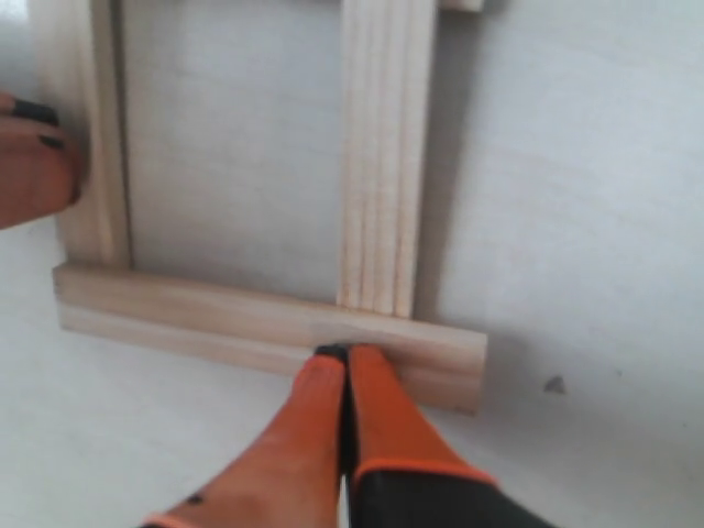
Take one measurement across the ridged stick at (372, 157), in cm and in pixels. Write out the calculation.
Physical span ≈ 1.6 cm
Edges: (344, 157), (423, 159)
Apparent span = √((423 - 344)² + (159 - 157)²) = 79 px
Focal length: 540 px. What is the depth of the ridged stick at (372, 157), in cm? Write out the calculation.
Distance = focal length · physical span / apparent span = 540 · 1.6 / 79 = 10.9 cm
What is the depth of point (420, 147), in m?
0.107
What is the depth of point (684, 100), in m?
0.102
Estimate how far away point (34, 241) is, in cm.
15.4
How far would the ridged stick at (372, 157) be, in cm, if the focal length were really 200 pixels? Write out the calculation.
Distance = focal length · physical span / apparent span = 200 · 1.6 / 79 = 4.1 cm
